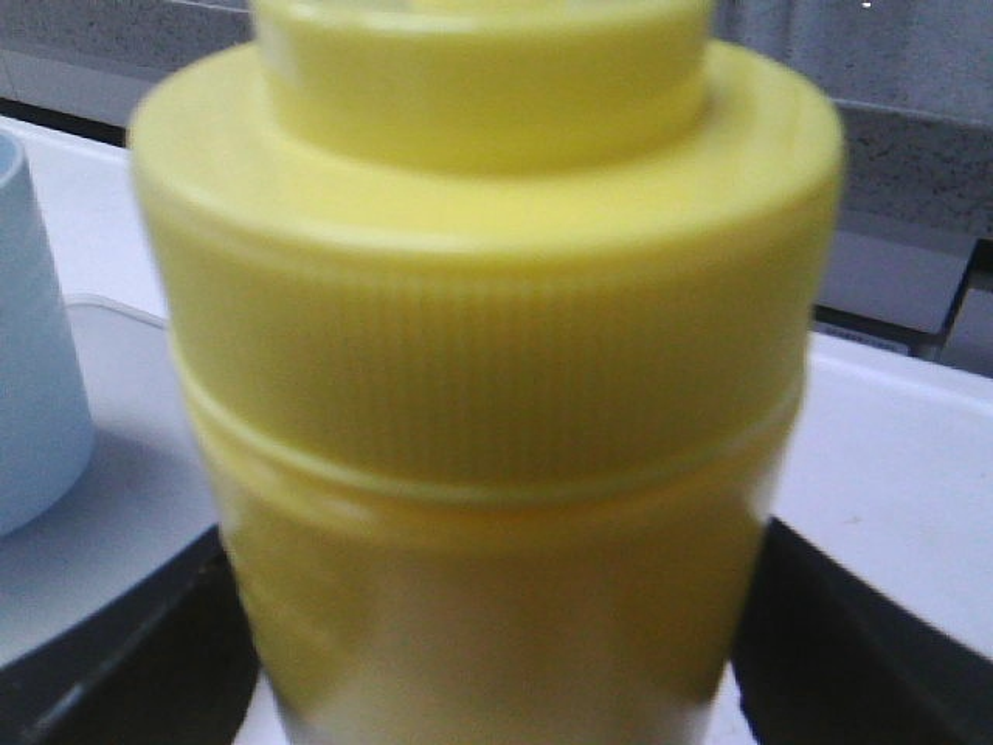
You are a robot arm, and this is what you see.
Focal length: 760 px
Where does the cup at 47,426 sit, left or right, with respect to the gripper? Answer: Left
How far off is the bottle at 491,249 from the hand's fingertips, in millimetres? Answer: Around 68 mm
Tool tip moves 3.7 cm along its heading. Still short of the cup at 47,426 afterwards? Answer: Yes
